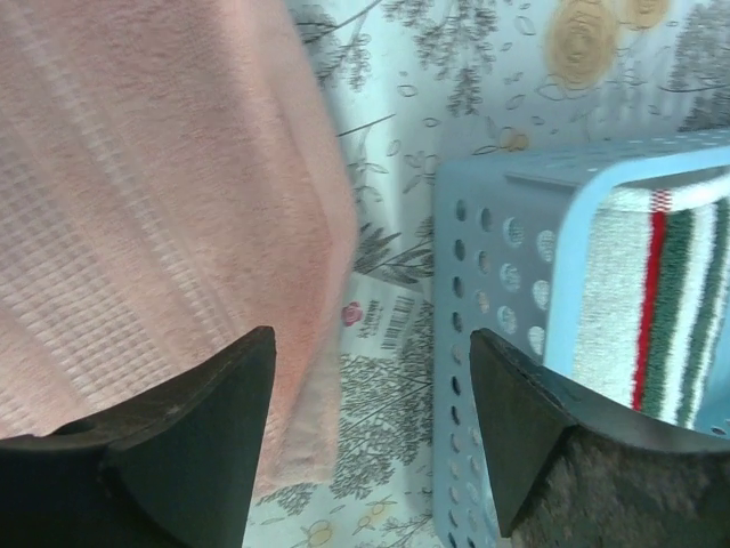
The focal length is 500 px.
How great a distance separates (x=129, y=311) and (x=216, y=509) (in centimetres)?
8.8

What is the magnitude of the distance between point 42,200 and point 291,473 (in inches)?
5.45

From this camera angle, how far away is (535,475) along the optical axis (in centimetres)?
8.9

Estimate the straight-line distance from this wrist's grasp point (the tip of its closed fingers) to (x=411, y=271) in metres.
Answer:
0.060

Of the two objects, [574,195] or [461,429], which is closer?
[574,195]

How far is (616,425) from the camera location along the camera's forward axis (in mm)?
76

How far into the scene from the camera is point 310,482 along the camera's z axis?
0.215 metres

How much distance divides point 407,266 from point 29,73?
5.40 inches

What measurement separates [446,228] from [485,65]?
0.064 meters

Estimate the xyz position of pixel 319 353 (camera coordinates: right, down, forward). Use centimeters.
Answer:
(-1.8, 3.2, 19.7)

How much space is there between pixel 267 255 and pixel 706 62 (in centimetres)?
23.3

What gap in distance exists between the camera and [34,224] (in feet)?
0.471

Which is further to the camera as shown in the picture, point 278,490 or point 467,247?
point 278,490

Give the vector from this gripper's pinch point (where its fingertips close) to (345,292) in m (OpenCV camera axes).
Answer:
(-0.010, -0.012, 0.044)

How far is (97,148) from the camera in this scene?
14.5 centimetres

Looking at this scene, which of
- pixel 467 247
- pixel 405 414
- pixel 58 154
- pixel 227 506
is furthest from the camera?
pixel 405 414

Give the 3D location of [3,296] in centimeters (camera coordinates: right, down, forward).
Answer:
(-10.6, 0.7, 14.6)

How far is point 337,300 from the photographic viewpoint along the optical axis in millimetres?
193

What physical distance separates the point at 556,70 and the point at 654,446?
0.182 m

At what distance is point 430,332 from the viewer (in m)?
0.217

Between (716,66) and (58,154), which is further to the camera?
(716,66)

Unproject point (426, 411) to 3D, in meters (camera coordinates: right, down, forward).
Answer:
(0.029, 0.065, 0.231)

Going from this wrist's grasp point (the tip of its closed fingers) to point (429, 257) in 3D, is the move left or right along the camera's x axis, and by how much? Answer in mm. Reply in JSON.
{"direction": "right", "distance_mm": 25}

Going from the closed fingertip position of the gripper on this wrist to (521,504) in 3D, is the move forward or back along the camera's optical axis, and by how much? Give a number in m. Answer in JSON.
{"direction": "back", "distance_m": 0.052}

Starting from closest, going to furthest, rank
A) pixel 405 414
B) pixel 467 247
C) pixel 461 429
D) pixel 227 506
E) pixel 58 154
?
pixel 227 506
pixel 58 154
pixel 467 247
pixel 461 429
pixel 405 414

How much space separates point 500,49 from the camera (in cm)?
19.0

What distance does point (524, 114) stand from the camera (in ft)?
0.666
